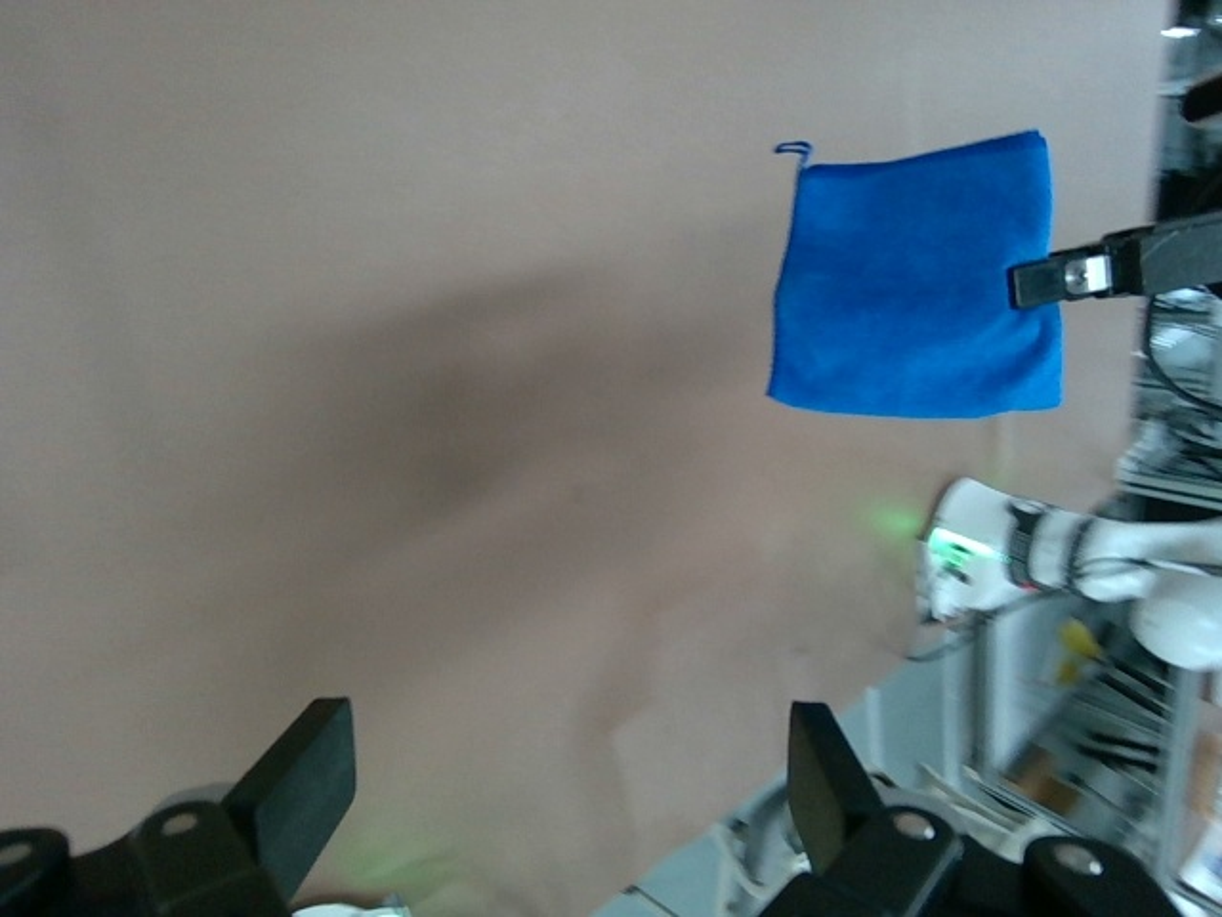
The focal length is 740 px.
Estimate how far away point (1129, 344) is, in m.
1.452
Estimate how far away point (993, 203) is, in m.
0.361
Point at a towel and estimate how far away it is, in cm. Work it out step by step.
Position in the image: (915, 270)
Opposite edges: (915, 157), (915, 417)
Span in the image = 417 - 157 = 260 px
Physical span: about 13.3 cm
Depth = focal length * physical span / span in the image = 740 * 13.3 / 260 = 37.9 cm
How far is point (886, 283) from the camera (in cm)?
38.2
